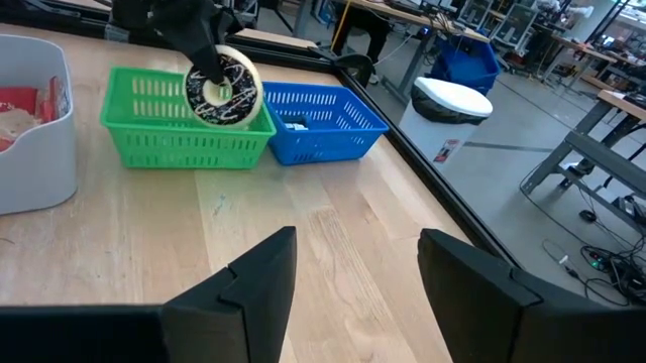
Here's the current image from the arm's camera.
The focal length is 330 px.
If the camera wanted to lean toward the green basket at (163, 139), which way would it lean, right or left?
left
If the gripper moved sideways into the donut, which side of the gripper, left or right, would trail behind the contact, as the camera sees it?
right
Sliding the camera sideways to centre the donut, which way should it move, left or right?
left
